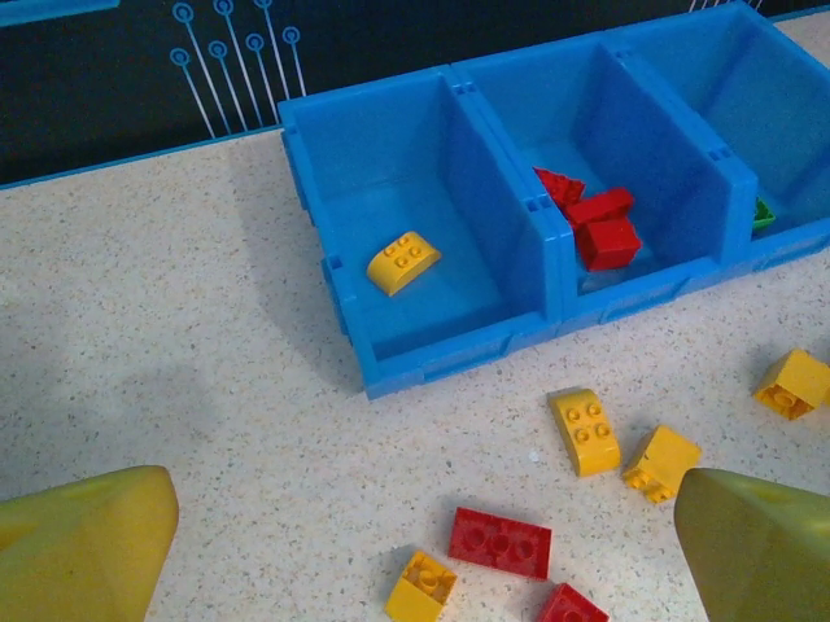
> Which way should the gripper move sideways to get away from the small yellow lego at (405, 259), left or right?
Right.
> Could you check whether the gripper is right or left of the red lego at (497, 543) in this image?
Left.
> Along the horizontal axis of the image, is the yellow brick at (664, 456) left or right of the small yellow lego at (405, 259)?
Right.
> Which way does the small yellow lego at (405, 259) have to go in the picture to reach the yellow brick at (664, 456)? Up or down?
Down.
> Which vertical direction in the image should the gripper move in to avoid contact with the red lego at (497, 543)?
Up.
